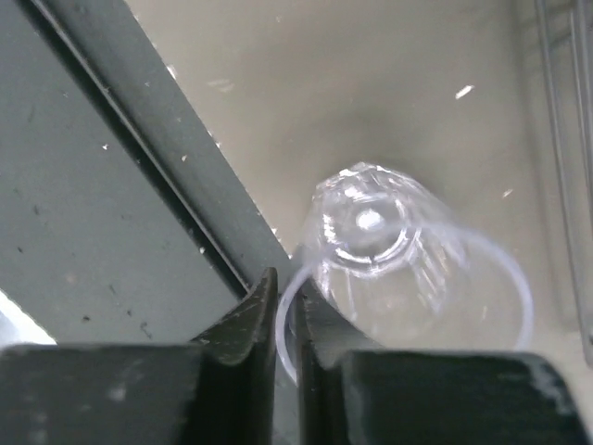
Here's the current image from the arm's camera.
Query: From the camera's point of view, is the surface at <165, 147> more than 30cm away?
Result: No.
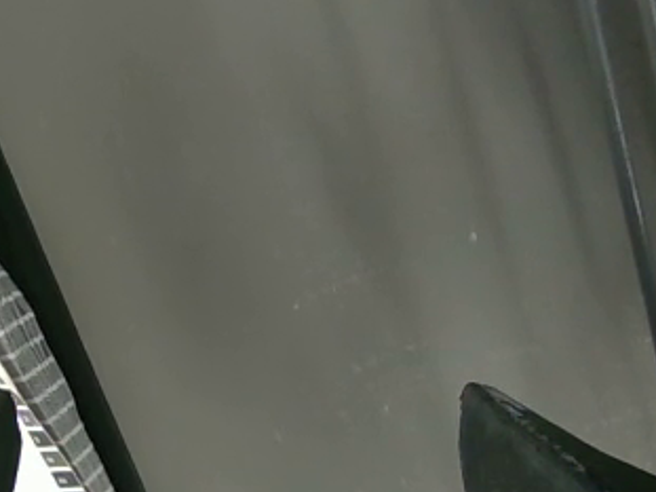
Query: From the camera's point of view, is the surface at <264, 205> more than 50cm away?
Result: No.
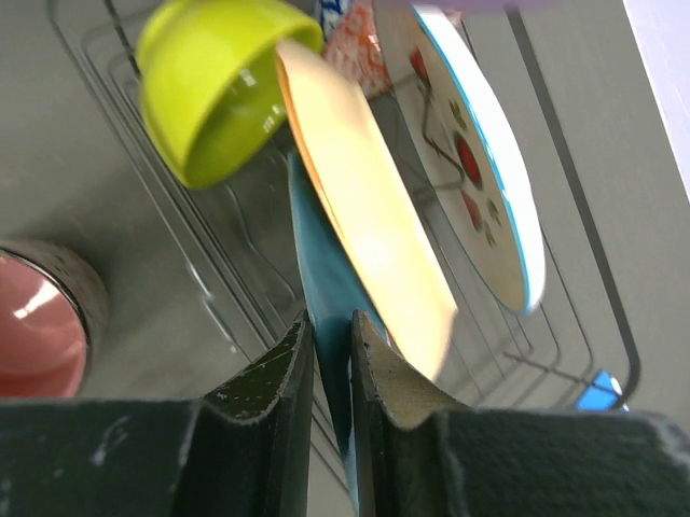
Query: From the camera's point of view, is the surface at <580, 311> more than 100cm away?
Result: No.
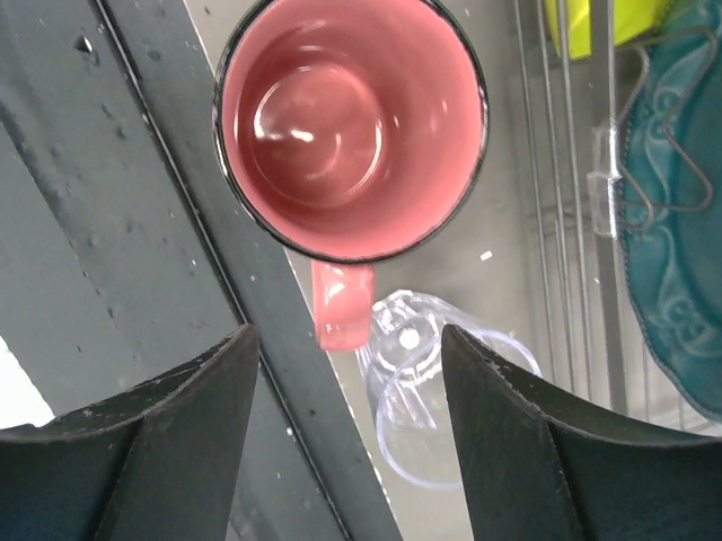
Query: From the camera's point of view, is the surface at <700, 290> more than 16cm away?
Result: Yes.
